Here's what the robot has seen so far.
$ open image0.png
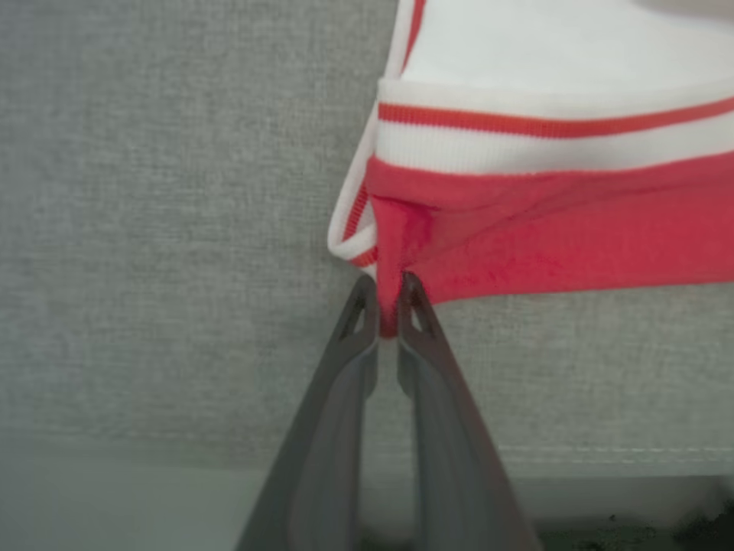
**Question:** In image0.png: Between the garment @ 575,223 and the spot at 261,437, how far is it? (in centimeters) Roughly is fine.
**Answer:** ~11 cm

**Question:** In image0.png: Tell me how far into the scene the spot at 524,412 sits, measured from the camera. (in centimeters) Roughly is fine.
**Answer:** ~12 cm

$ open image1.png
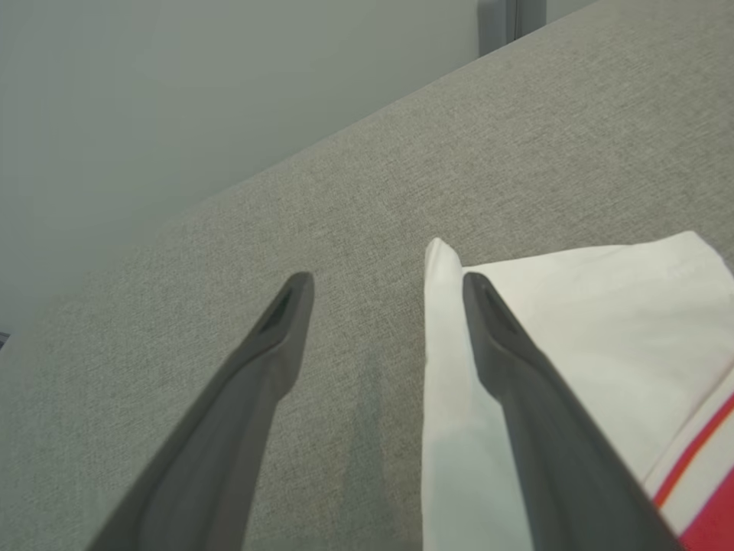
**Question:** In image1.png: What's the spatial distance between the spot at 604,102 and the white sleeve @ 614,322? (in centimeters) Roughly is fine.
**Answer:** ~14 cm

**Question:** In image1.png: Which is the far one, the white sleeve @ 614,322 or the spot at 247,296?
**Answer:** the spot at 247,296

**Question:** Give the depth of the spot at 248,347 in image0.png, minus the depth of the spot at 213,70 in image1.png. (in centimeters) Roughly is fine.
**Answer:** -33 cm

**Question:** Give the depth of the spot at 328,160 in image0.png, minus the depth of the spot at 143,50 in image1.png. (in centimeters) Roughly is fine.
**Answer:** -29 cm

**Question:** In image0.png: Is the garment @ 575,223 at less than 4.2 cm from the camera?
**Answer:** nope

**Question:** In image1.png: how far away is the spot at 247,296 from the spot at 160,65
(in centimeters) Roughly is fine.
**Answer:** ~36 cm

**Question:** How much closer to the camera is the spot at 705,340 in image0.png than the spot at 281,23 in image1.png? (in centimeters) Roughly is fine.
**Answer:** 31 cm

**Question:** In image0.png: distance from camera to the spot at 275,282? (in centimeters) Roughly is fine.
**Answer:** ~11 cm

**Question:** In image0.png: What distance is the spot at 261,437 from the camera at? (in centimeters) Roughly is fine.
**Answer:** ~12 cm

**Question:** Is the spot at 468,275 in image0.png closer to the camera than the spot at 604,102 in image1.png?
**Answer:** yep

